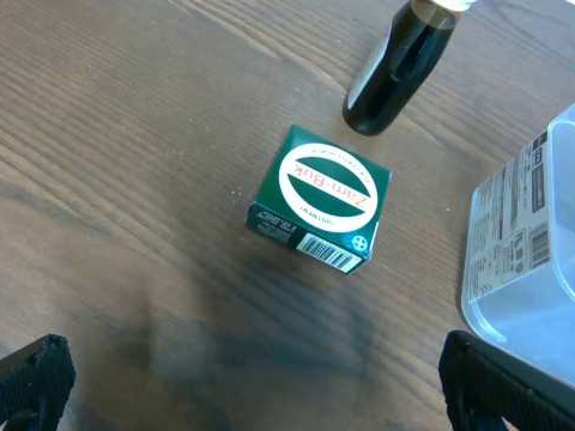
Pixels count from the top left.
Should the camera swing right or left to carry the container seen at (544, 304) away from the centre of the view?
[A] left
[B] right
A
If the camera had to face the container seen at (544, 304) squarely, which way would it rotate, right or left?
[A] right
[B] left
A
